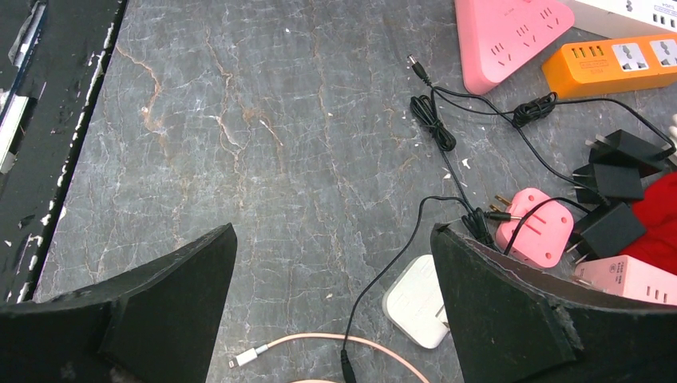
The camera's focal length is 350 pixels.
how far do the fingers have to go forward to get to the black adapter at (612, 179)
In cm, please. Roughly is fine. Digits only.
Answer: 13
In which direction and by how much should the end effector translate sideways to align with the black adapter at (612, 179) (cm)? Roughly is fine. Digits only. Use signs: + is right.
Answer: +26
